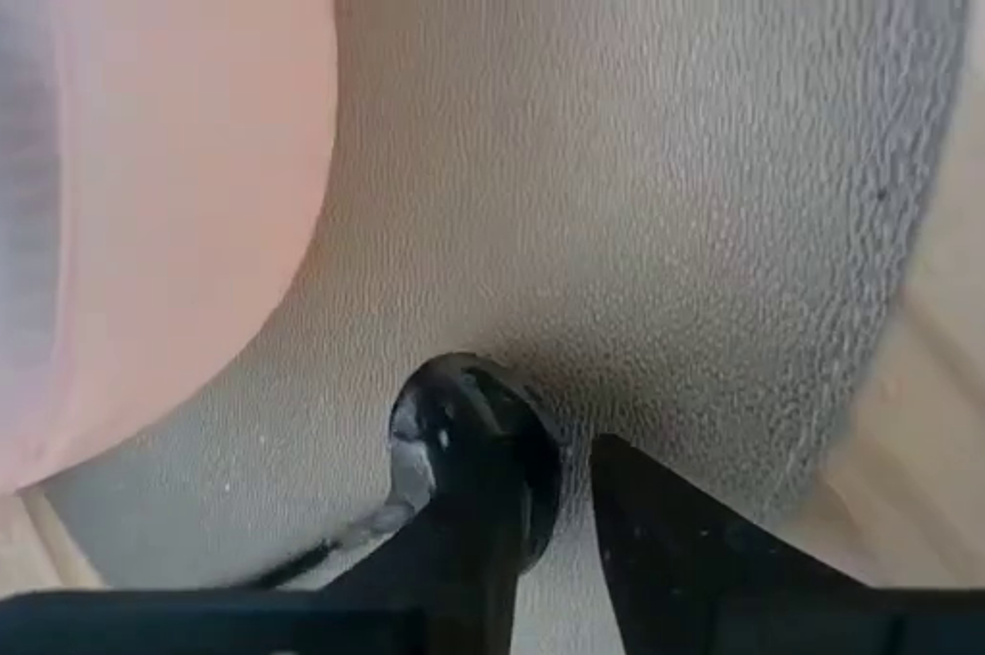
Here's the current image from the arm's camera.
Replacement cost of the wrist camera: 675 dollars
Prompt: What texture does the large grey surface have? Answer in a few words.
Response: Fine, leathery wrinkles

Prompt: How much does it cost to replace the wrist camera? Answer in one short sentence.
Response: Replacing the wrist camera costs 675 dollars.

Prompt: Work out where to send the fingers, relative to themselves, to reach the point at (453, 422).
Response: 19 millimeters to the left, then 6 millimeters up, then 1 millimeter forward

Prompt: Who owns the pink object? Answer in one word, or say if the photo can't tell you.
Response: Unknown

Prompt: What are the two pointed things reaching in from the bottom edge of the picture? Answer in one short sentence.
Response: They are the black jaws of a gripper.

